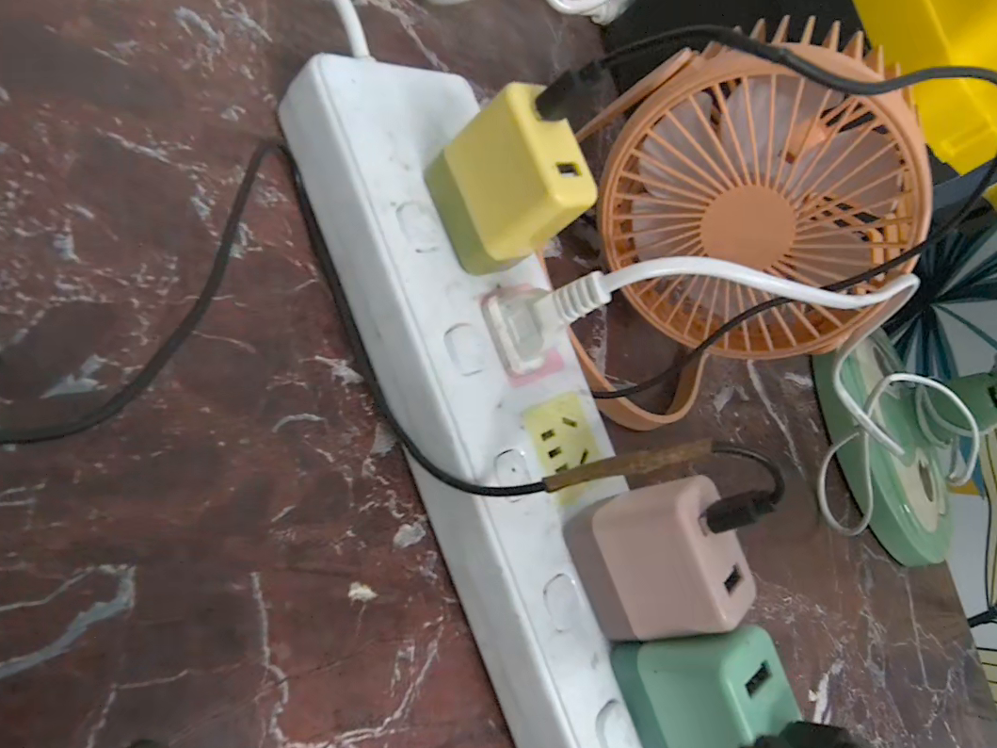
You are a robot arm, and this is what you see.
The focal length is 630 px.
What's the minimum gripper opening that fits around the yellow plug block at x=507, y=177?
about 50mm
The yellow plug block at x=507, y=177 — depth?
about 200mm
